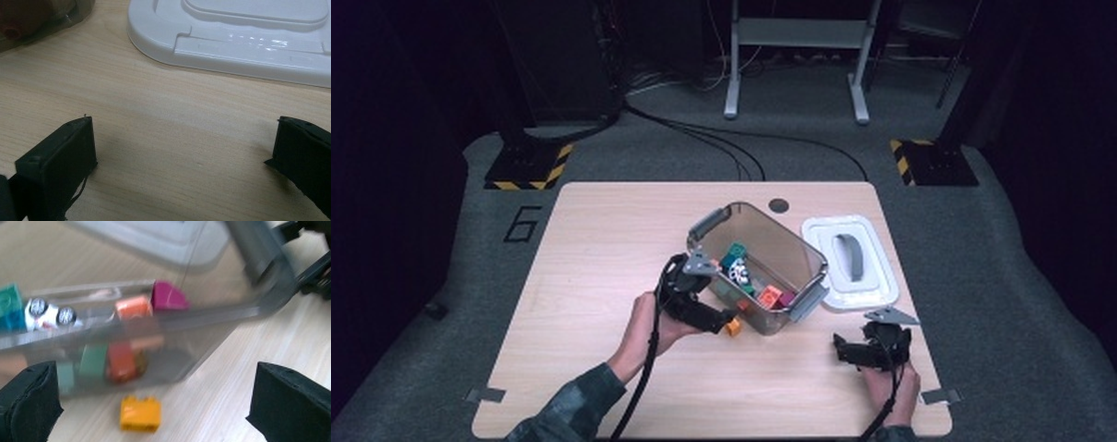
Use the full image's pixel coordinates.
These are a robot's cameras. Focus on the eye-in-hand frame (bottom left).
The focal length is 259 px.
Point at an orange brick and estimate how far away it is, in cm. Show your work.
Pixel: (140, 412)
Edges: (120, 413), (160, 413)
Apparent size = 160 - 120 = 40 px
Real size ≈ 3.2 cm
Distance = focal length × real size / apparent size = 259 × 3.2 / 40 = 20.7 cm
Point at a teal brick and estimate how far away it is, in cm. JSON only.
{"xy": [4, 299], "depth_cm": 25.3}
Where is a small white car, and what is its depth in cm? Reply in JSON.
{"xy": [50, 313], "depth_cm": 22.3}
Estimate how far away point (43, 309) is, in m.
0.222
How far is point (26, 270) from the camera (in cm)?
30.6
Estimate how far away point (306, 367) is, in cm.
26.0
